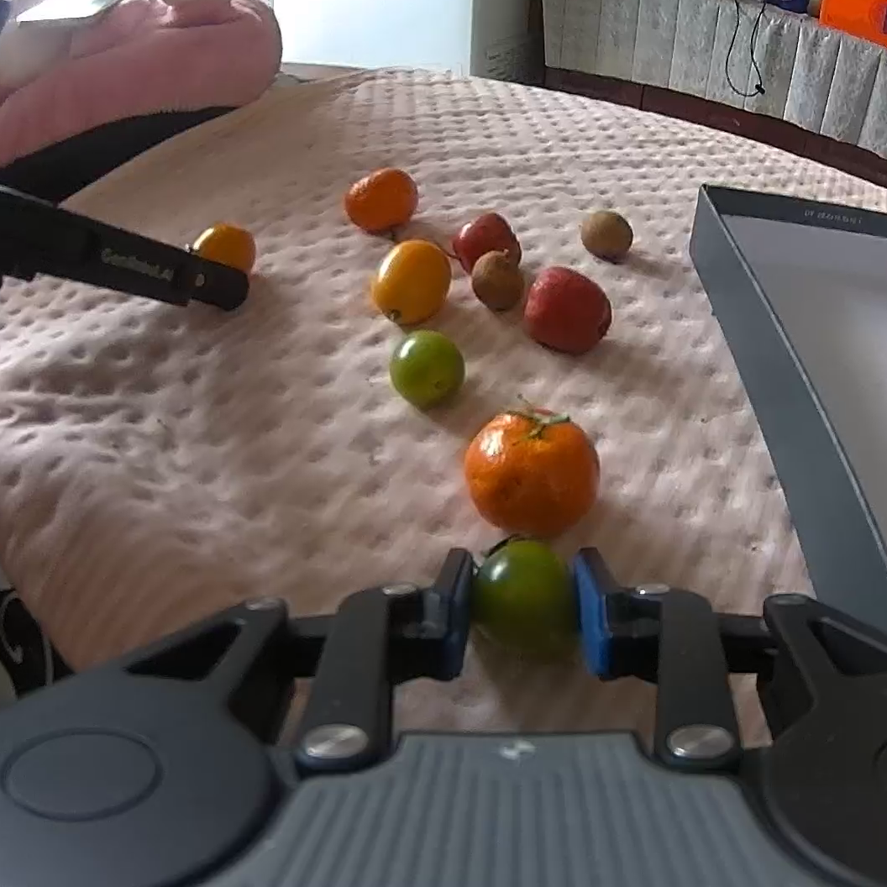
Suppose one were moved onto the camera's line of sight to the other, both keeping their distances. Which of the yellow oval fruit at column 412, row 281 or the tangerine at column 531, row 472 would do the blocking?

The tangerine.

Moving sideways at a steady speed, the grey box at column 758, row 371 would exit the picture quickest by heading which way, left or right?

Right.

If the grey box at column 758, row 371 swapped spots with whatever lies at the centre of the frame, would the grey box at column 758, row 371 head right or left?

Left.

